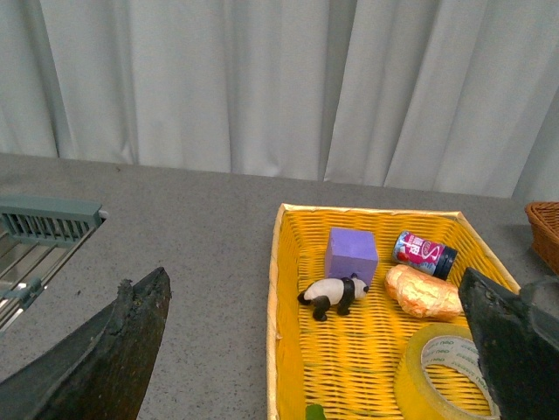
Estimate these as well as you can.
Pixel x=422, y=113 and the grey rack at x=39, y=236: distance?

Roughly 73.6 cm in a straight line.

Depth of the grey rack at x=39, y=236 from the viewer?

I'd say 63.5 cm.

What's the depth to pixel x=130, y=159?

Its depth is about 76.2 cm.

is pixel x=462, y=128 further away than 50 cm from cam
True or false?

True.

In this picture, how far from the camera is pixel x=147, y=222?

About 58.8 cm.

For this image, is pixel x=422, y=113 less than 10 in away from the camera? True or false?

False.

